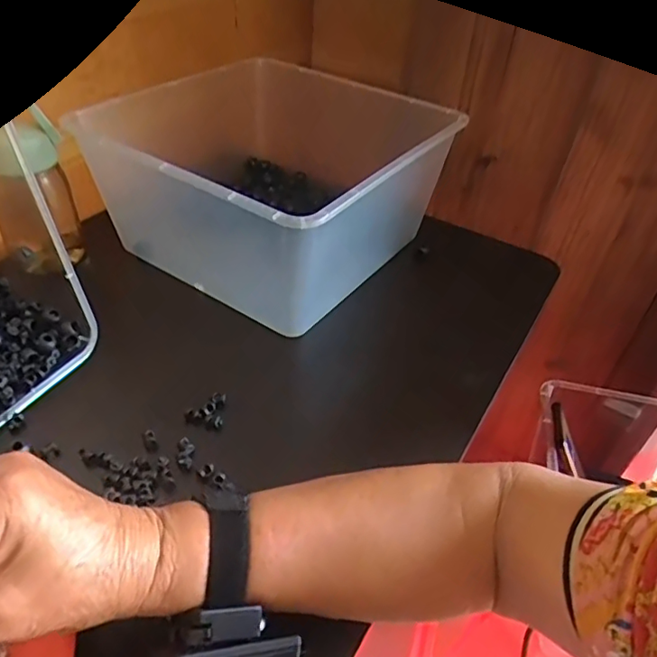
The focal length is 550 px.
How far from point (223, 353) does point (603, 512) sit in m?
0.37

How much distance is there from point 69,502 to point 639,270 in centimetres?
85.6

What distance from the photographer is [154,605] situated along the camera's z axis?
26.6cm

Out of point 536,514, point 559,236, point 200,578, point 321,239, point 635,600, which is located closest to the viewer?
point 635,600

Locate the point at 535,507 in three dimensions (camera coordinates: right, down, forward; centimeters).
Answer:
(11.4, 9.9, 30.5)

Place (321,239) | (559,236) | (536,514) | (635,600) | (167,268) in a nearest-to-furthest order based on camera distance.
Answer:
(635,600) < (536,514) < (321,239) < (167,268) < (559,236)

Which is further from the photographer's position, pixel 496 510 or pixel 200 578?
pixel 496 510

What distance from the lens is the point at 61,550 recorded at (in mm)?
235

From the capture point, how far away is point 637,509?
257 mm

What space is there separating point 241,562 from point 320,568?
0.138ft

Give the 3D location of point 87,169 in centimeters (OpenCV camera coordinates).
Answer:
(-23.4, -15.5, 53.8)

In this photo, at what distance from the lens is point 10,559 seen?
0.23 meters

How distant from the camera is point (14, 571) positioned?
0.23 m

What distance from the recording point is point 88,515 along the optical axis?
0.25m

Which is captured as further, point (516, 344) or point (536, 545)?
point (516, 344)

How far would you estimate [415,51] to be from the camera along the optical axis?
0.63 m

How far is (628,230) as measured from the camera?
0.72 meters

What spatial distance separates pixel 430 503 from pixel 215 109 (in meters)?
0.54

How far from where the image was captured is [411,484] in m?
0.32

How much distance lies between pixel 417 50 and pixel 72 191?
1.326ft

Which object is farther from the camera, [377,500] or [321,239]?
[321,239]

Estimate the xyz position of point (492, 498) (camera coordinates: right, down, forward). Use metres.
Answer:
(0.093, 0.097, 0.313)

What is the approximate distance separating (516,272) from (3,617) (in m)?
0.51
